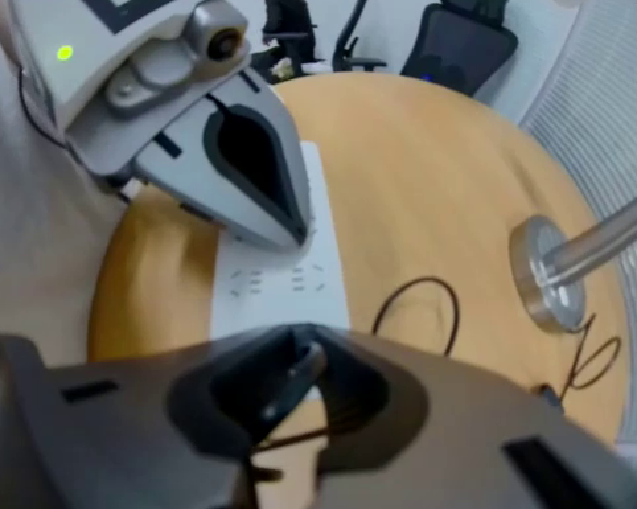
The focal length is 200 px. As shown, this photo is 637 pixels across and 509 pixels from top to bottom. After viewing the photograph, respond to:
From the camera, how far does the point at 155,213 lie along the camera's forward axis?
0.180m

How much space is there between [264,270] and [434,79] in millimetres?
1201

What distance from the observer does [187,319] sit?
0.143m

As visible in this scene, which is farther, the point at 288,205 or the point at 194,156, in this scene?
the point at 288,205

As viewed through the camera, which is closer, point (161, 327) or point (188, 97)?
point (188, 97)

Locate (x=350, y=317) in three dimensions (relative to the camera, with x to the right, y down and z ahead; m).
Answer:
(0.025, 0.048, 0.150)

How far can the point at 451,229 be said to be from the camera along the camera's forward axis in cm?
19.4

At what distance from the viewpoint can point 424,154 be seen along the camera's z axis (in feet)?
0.797

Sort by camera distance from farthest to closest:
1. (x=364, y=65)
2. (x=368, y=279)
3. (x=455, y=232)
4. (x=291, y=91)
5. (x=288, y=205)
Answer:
(x=364, y=65)
(x=291, y=91)
(x=455, y=232)
(x=368, y=279)
(x=288, y=205)

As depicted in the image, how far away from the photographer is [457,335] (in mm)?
151

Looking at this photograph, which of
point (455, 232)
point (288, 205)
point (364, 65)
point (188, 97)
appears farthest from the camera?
point (364, 65)

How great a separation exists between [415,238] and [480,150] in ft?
0.874

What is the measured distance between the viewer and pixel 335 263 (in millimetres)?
142

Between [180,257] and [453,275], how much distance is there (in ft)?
0.851

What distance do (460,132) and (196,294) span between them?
0.467 m

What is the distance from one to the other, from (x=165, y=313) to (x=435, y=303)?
0.232 m

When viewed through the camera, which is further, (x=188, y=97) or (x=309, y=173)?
(x=309, y=173)

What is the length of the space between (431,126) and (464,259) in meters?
0.251

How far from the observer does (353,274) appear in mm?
165

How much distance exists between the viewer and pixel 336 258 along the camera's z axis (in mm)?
144

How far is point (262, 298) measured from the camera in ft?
0.419

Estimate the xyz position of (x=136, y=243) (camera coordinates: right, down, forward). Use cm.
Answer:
(-19.4, -0.6, 16.5)

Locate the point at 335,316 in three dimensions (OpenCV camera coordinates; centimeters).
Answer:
(1.1, 4.0, 12.8)
